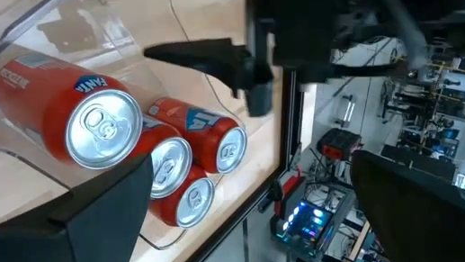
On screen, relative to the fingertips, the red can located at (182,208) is lower.
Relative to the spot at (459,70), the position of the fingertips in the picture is lower.
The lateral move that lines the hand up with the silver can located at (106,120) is 0.092 m left.
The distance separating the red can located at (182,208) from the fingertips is 0.202 m.
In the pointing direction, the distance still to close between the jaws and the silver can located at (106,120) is 0.095 m.
